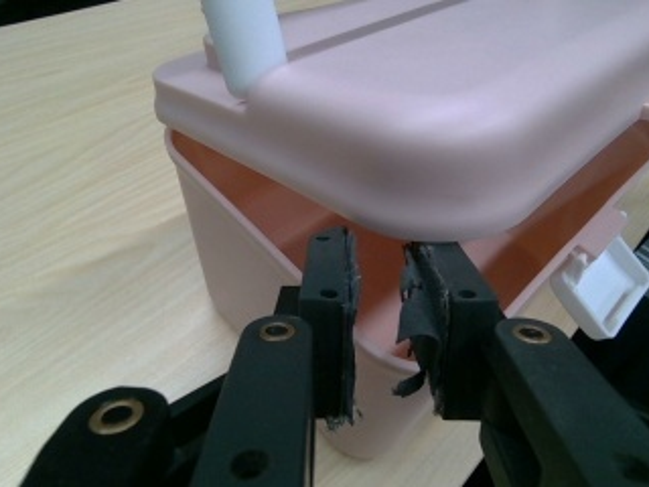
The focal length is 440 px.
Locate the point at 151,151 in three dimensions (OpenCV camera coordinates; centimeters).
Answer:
(-14.3, -7.6, 36.8)

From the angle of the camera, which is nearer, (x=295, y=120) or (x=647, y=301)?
(x=295, y=120)

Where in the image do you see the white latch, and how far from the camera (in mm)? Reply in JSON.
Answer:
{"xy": [609, 291], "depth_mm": 178}

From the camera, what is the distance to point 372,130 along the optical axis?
0.303 feet

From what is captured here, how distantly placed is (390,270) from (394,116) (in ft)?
0.716

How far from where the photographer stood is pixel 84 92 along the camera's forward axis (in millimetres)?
413

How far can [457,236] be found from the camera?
96 millimetres

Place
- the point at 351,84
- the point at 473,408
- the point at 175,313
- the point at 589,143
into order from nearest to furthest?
the point at 473,408 → the point at 351,84 → the point at 589,143 → the point at 175,313

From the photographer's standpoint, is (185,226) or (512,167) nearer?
(512,167)

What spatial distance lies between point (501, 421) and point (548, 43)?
0.389 ft

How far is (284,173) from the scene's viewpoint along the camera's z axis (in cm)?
12.5

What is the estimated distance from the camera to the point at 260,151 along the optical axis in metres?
0.133

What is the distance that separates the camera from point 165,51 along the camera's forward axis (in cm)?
47.2

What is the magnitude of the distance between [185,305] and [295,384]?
0.234 metres

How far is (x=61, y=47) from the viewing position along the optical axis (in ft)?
1.511

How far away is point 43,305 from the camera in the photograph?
271mm

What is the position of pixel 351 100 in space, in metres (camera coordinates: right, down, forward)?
(0.006, -0.032, 0.097)

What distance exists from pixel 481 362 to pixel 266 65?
9.4 centimetres
